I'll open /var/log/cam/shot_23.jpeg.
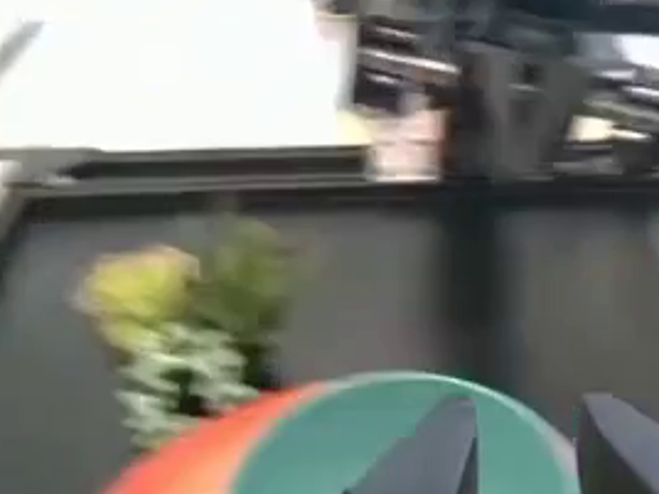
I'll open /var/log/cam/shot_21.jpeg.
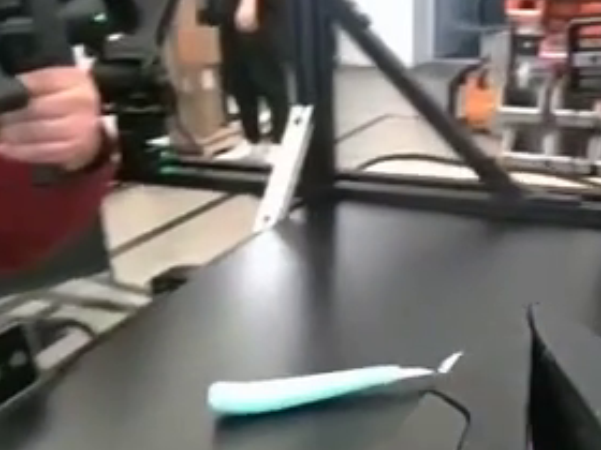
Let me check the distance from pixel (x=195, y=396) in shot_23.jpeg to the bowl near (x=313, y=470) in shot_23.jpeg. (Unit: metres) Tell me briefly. Somewhere around 0.096 m.
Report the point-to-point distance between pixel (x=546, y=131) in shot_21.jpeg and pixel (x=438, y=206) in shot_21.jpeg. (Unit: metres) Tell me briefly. Best guess: 1.704 m.
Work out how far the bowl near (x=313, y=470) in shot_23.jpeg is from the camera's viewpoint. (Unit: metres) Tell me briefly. Approximately 0.369 m.
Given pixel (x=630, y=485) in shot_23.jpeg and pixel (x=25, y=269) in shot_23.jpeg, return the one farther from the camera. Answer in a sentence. I think pixel (x=25, y=269) in shot_23.jpeg.
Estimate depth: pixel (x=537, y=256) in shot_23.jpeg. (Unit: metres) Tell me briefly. Somewhere near 0.587 m.
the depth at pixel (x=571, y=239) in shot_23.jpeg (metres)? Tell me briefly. Estimated at 0.602 m.
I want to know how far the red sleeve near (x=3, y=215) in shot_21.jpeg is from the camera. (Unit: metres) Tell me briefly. Close to 0.644 m.
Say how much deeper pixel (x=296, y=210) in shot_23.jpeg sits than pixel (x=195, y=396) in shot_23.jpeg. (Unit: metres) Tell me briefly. Close to 0.224 m.
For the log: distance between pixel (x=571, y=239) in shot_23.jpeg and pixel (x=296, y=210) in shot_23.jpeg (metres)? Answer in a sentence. My estimate is 0.222 m.
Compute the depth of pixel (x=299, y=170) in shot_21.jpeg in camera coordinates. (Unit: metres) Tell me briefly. Around 0.771 m.
